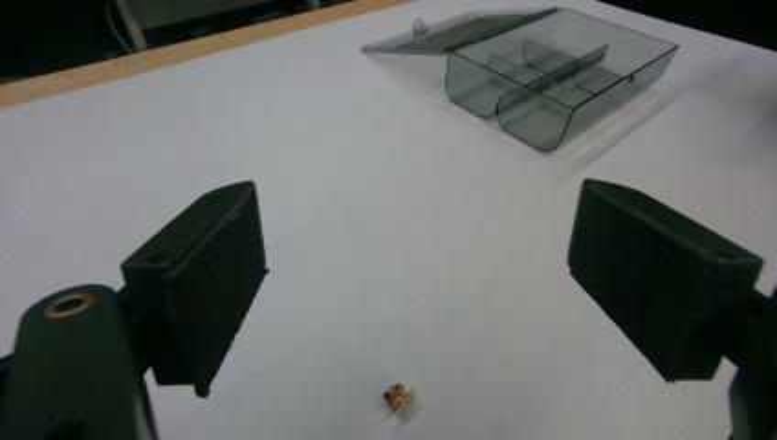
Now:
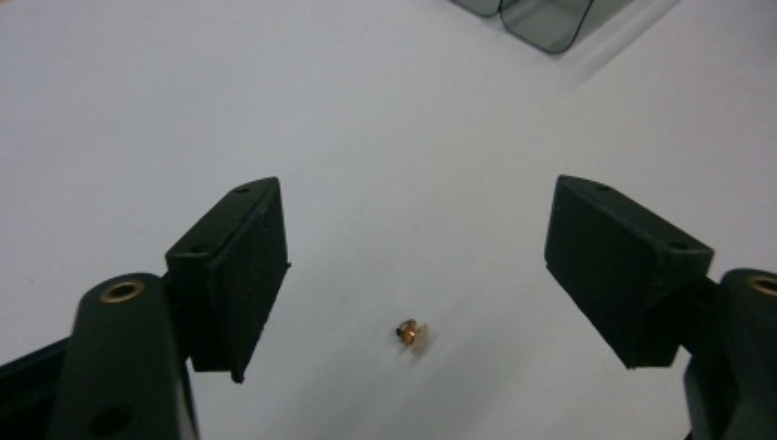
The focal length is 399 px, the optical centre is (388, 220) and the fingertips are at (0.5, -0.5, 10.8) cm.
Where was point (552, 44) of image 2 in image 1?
[543, 143]
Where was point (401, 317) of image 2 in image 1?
[389, 382]
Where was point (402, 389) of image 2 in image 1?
out of view
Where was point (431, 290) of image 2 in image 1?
[421, 357]
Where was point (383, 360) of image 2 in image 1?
[369, 424]
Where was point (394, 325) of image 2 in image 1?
[382, 389]
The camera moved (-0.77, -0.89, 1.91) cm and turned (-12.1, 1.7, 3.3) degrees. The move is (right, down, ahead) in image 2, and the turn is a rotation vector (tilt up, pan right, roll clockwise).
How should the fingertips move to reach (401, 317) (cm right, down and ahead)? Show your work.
In image 1: (389, 382)
Lens distortion: small
Without the rotation = (389, 382) rotated by (12.1, -1.7, -3.3) degrees = (384, 290)
Parallax in y = 290 - 317 = -27 px
Pixels from centre = 290 - 220 = 70 px
Depth = (focal length * move down - pixels from centre * move ahead) / parallax = (399 * (-0.89) - 70 * 1.91) / (-27) = (-355.11 - 133.7) / (-27) = -488.81 / (-27) = 18.1 cm
Right of the camera = (x - centre x) * depth / focal length = (401 - 388) * 18.1 / 399 = 0.6 cm
Down from the camera = (y - centre y) * depth / focal length = (317 - 220) * 18.1 / 399 = 4.4 cm
Offset = (right, down, depth) - fingertips = (0.6, 4.4, 18.1) - (0.5, -0.5, 10.8) = (0.1, 4.9, 7.3) cm
Between the fingers? no
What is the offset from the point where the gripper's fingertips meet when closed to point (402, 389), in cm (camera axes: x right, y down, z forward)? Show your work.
In image 1: out of view, so can't triangulate
Estimated depth ~ 16.8 cm
Right of the camera = (x - centre x) * depth / focal length = (402 - 388) * 16.8 / 399 = 0.6 cm
Down from the camera = (y - centre y) * depth / focal length = (389 - 220) * 16.8 / 399 = 7.1 cm
Offset = (right, down, depth) - fingertips = (0.6, 7.1, 16.8) - (0.5, -0.5, 10.8) = (0.1, 7.6, 6.0) cm
Between the fingers? no
